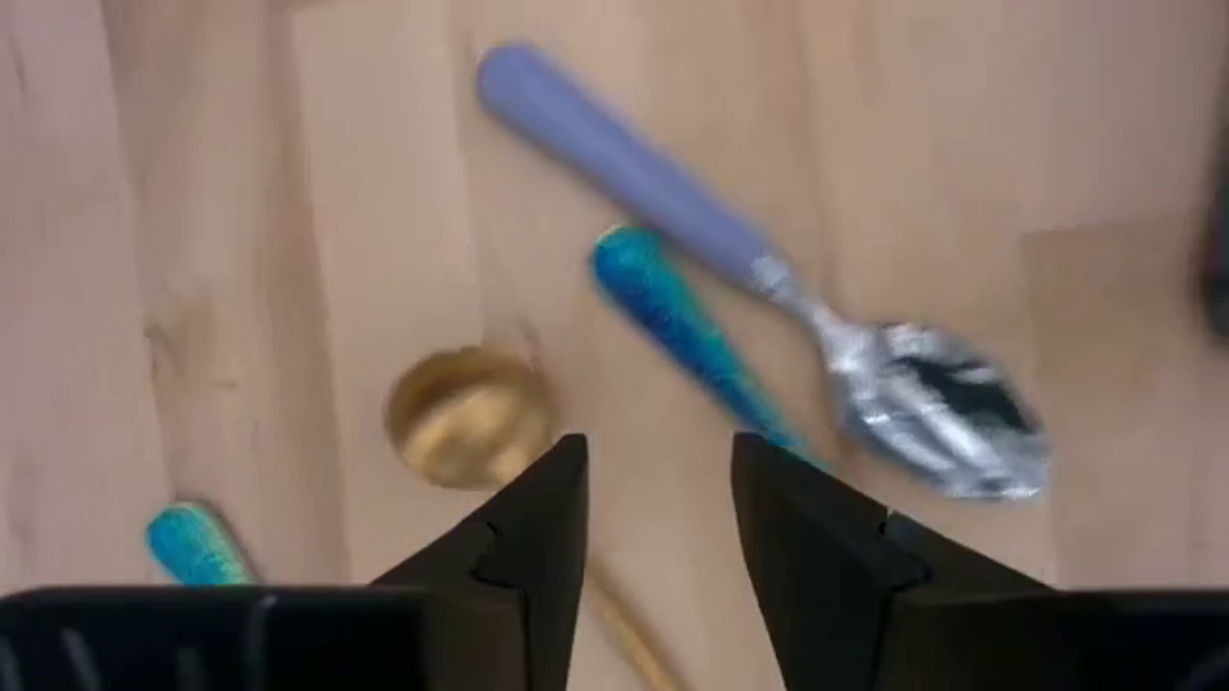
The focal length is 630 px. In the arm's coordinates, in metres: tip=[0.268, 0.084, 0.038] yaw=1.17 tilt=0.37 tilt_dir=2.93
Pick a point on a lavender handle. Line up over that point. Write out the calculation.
Lavender handle: pixel (711, 219)
Spot straight below the gripper: (666, 422)
Gap right in the picture ≈ 0.011 m
Gap up in the picture ≈ 0.050 m
Picture right, in the arm's axes = (cos(yaw), sin(yaw)) = (cos(1.17), sin(1.17)) = (0.390, 0.921)
Picture up, in the arm's axes = (-sin(yaw), cos(yaw)) = (-0.921, 0.390)
Move = gap right × picture right + gap up × picture up = 0.011 × (0.390, 0.921) + 0.050 × (-0.921, 0.390) = (-0.042, 0.030) m
Target = tip + move = (0.268, 0.084) + (-0.042, 0.030) = (0.226, 0.114) m
Distance to move = √((-0.042)² + 0.030²) = 0.052 m
Already lined up (within 0.02 m)? 0.052 ≥ 0.02, so no
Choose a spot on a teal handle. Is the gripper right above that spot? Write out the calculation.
Teal handle: pixel (684, 331)
Spot straight below the gripper: (666, 422)
Gap right in the picture ≈ 0.005 m
Gap up in the picture ≈ 0.023 m
Picture right, in the arm's axes = (cos(yaw), sin(yaw)) = (cos(1.17), sin(1.17)) = (0.390, 0.921)
Picture up, in the arm's axes = (-sin(yaw), cos(yaw)) = (-0.921, 0.390)
Move = gap right × picture right + gap up × picture up = 0.005 × (0.390, 0.921) + 0.023 × (-0.921, 0.390) = (-0.019, 0.014) m
Target = tip + move = (0.268, 0.084) + (-0.019, 0.014) = (0.249, 0.098) m
Distance to move = √((-0.019)² + 0.014²) = 0.024 m
Lined up (within 0.02 m)? 0.024 ≥ 0.02, so no
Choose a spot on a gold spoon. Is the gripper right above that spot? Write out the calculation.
Gold spoon: pixel (467, 415)
Spot straight below the gripper: (666, 422)
Gap right in the picture ≈ -0.049 m
Gap up in the picture ≈ 0.002 m
Picture right, in the arm's axes = (cos(yaw), sin(yaw)) = (cos(1.17), sin(1.17)) = (0.390, 0.921)
Picture up, in the arm's axes = (-sin(yaw), cos(yaw)) = (-0.921, 0.390)
Move = gap right × picture right + gap up × picture up = -0.049 × (0.390, 0.921) + 0.002 × (-0.921, 0.390) = (-0.021, -0.044) m
Target = tip + move = (0.268, 0.084) + (-0.021, -0.044) = (0.247, 0.040) m
Distance to move = √((-0.021)² + (-0.044)²) = 0.049 m
Lined up (within 0.02 m)? 0.049 ≥ 0.02, so no
